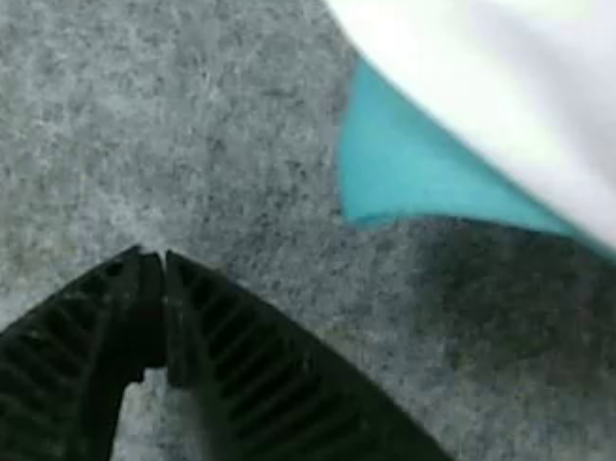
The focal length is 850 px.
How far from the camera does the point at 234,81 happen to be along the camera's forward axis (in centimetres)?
13.5

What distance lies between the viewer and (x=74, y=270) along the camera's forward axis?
133mm

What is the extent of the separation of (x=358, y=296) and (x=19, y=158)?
58 mm

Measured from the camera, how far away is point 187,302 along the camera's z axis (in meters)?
0.114

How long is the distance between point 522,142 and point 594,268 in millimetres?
79

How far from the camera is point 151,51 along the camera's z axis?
0.133 meters

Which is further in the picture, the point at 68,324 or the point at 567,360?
the point at 567,360

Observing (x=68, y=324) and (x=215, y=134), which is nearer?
(x=68, y=324)

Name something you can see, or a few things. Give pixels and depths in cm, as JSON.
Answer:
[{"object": "teal shirt", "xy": [417, 172], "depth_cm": 7.6}]

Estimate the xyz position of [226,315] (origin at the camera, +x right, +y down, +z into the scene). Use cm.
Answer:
(-1.1, 1.1, 11.5)

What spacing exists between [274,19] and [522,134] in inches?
2.83

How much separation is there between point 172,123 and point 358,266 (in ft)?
0.123

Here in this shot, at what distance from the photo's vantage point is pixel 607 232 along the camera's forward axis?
7.3cm

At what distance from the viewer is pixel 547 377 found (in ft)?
0.473

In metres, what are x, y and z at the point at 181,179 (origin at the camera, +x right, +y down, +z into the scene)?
(-0.020, -0.008, 0.135)

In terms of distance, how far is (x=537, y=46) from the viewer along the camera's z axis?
0.227 feet

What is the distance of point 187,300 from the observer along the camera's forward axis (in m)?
0.114
